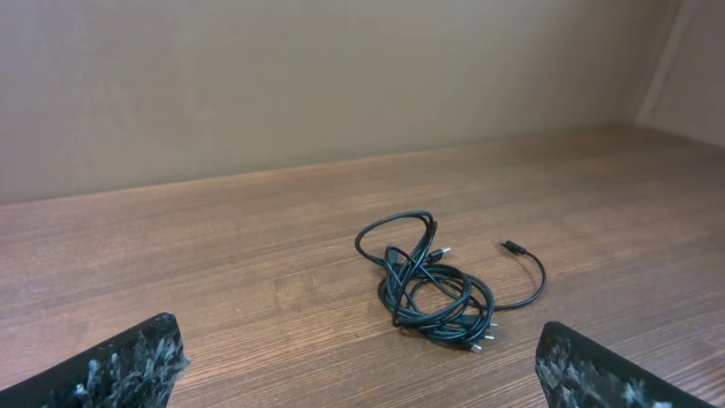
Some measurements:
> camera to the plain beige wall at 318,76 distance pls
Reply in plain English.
I'd estimate 0.601m.
